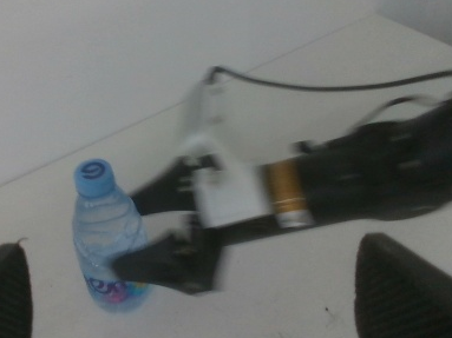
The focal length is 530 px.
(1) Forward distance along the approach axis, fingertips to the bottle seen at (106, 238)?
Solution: 27.7 centimetres
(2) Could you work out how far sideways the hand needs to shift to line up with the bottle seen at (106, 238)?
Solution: left 5.8 centimetres
